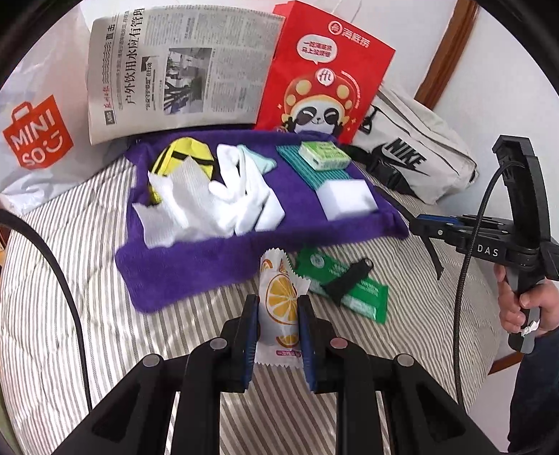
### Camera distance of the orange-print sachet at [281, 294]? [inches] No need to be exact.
4 inches

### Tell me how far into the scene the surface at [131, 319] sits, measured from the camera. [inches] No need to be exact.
6 inches

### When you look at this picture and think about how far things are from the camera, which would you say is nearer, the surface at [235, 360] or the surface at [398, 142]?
The surface at [235, 360]

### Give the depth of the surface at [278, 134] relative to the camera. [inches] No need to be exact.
14 inches

